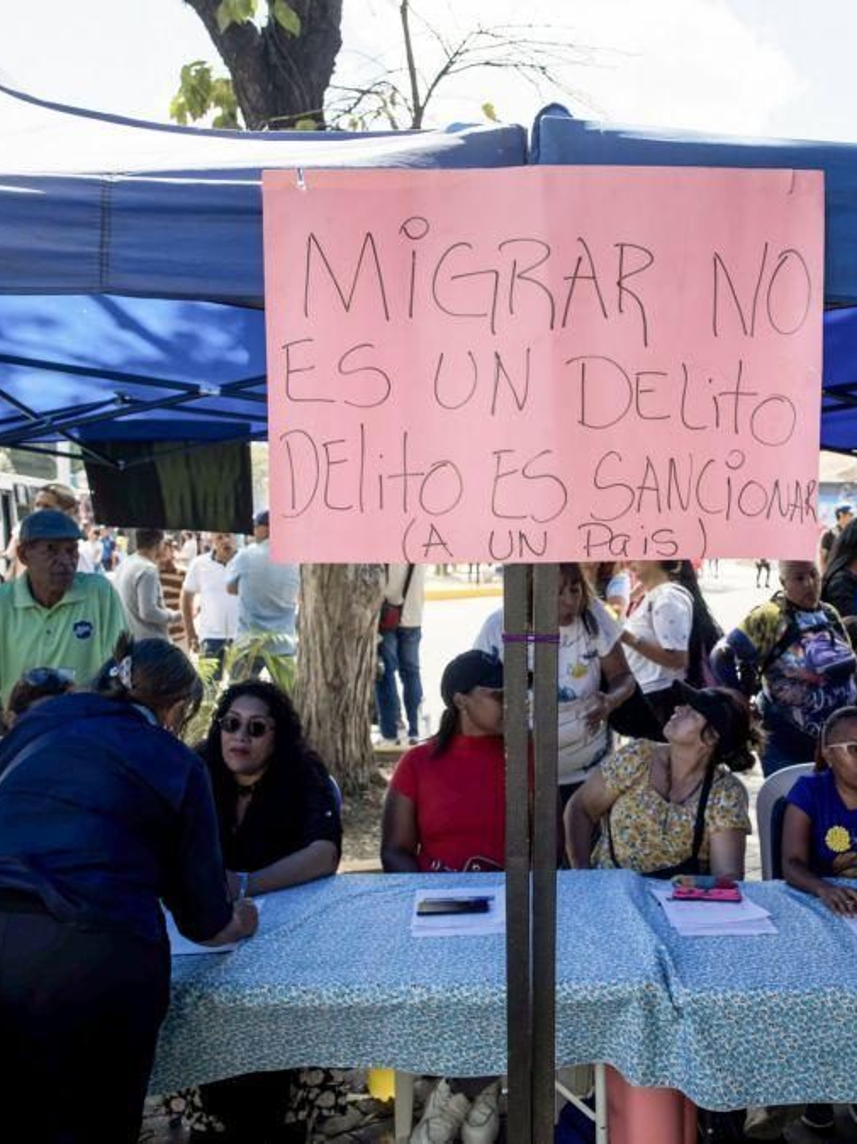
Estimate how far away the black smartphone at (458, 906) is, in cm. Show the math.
Edges: (416, 907), (491, 905)
Actual span across the view ~ 19.1 cm
Span in the image = sqrt((491 - 416)**2 + (907 - 905)**2) = 75 px
Focal length ~ 1090 px
Depth = focal length * actual span / span in the image = 1090 * 19.1 / 75 = 277.6 cm
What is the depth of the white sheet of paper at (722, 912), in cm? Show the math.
Edges: (660, 906), (776, 926)
Actual span across the view ~ 29.3 cm
Span in the image = sqrt((776 - 660)**2 + (926 - 906)**2) = 118 px
Depth = focal length * actual span / span in the image = 1090 * 29.3 / 118 = 270.7 cm
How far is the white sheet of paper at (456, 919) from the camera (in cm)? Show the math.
Edges: (412, 913), (504, 910)
Actual span across the view ~ 22.4 cm
Span in the image = sqrt((504 - 412)**2 + (913 - 910)**2) = 92 px
Depth = focal length * actual span / span in the image = 1090 * 22.4 / 92 = 265.4 cm
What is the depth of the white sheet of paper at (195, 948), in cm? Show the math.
Edges: (163, 914), (233, 949)
Actual span across the view ~ 18.1 cm
Span in the image = sqrt((233 - 163)**2 + (949 - 914)**2) = 78 px
Depth = focal length * actual span / span in the image = 1090 * 18.1 / 78 = 252.9 cm
